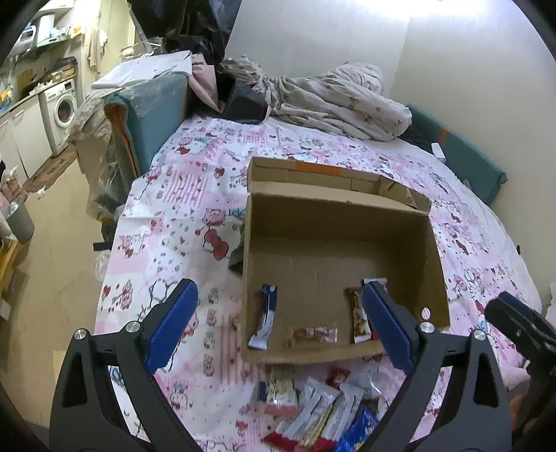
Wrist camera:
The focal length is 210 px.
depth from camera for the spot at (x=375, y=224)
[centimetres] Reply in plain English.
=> 30.9 cm, roughly.
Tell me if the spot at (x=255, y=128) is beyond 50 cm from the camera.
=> yes
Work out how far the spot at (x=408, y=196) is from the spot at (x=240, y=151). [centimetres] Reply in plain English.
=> About 46.4 cm, straight-line.
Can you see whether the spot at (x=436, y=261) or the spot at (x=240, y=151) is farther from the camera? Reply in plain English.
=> The spot at (x=240, y=151) is deeper.
